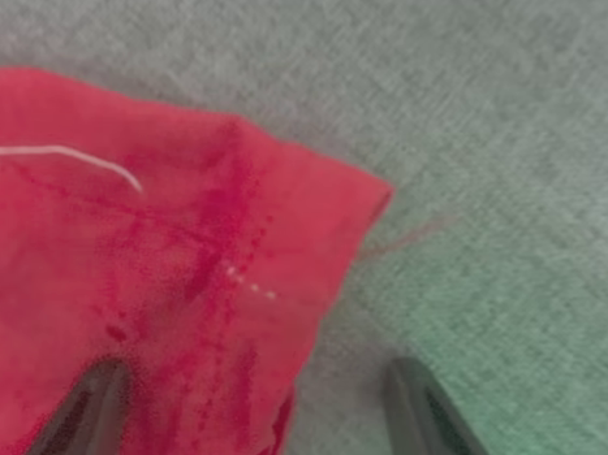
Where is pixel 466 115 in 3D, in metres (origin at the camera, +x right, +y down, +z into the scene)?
(0.027, -0.019, 0.115)

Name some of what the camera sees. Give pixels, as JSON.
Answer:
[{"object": "loose white thread", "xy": [33, 152]}]

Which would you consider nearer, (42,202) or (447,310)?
(42,202)

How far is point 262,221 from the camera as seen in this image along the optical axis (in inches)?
3.90

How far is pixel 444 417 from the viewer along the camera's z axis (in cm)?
9.1

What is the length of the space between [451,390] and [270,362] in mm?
35

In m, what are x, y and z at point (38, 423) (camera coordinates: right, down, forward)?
(-0.040, 0.029, 0.091)

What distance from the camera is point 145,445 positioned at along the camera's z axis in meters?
0.10

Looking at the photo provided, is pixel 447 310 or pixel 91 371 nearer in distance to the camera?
pixel 91 371

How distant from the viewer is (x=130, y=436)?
0.310ft

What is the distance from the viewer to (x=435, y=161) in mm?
114

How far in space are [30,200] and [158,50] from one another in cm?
3.2

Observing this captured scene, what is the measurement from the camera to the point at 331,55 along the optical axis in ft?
0.36

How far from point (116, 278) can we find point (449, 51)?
68mm

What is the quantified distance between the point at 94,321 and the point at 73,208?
0.02m

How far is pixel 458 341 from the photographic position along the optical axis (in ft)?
0.37

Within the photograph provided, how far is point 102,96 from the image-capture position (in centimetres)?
9.4
